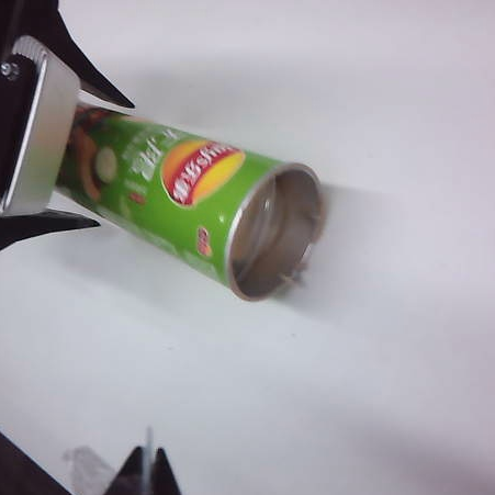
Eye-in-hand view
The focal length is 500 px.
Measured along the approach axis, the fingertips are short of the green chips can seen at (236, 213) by 13 cm.
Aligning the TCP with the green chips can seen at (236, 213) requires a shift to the right.
